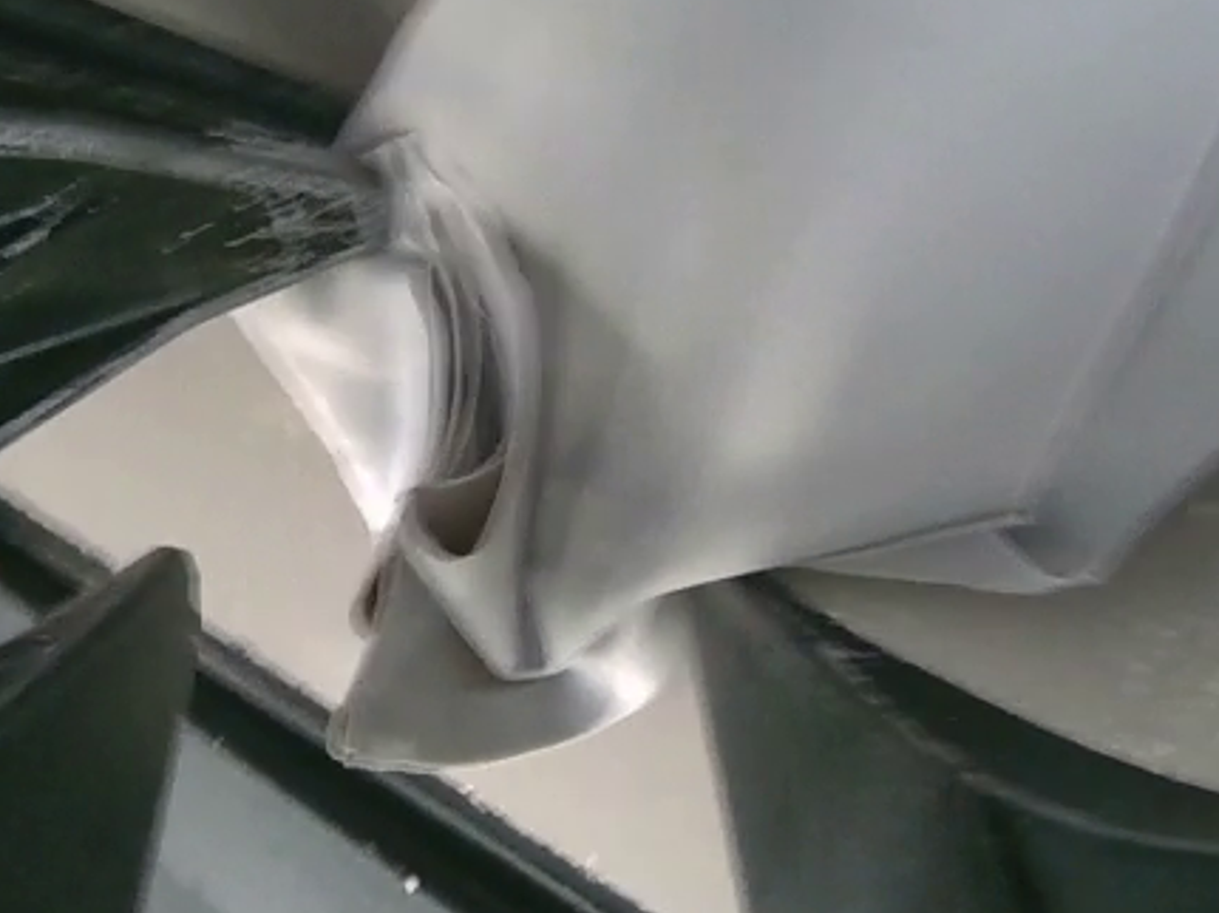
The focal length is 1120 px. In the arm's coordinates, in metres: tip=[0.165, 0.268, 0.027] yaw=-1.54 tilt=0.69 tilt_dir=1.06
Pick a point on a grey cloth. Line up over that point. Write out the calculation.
Grey cloth: at (880, 109)
Spot straight below the gripper: (445, 568)
Error right in the picture ≈ 0.041 m
Error up in the picture ≈ 0.065 m
Picture right, in the arm's axes = (cos(yaw), sin(yaw)) = (cos(-1.54), sin(-1.54)) = (0.031, -1.000)
Picture up, in the arm's axes = (-sin(yaw), cos(yaw)) = (1.000, 0.031)
Move = error right × picture right + error up × picture up = 0.041 × (0.031, -1.000) + 0.065 × (1.000, 0.031) = (0.066, -0.039) m
Goal = tip + move = (0.165, 0.268) + (0.066, -0.039) = (0.231, 0.229) m
Length of the move = √(0.066² + (-0.039)²) = 0.077 m
Lined up before the move (within 0.02 m)? 0.077 ≥ 0.02, so no
